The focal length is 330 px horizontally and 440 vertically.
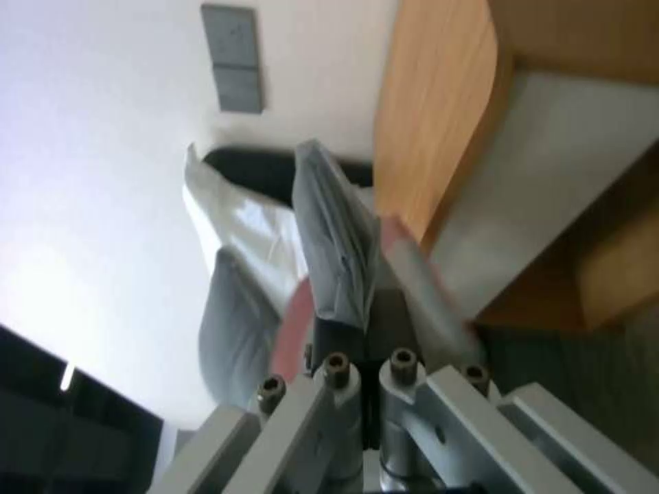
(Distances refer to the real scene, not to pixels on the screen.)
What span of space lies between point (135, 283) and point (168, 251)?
28.6cm

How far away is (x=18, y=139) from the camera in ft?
2.477

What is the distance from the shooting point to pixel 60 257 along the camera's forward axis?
1.121 meters

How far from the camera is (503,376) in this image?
635 millimetres

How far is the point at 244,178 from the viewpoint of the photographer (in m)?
0.775

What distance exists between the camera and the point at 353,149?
2.532ft

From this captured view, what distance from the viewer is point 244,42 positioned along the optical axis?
23.37 inches

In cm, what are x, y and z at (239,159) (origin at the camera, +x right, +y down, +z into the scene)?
(-21.5, -15.3, 77.6)

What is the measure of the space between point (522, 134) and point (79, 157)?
931mm

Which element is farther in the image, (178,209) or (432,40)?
(178,209)

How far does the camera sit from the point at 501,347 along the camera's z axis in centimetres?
64.1

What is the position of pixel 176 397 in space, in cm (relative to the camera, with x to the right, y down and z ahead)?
(-97.0, 70.5, 205.7)

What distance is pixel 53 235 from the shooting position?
1027 millimetres

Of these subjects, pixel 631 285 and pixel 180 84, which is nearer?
pixel 631 285

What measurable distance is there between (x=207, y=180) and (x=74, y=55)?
28.8 cm

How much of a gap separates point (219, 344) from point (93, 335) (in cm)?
131.7

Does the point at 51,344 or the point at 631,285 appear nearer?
the point at 631,285
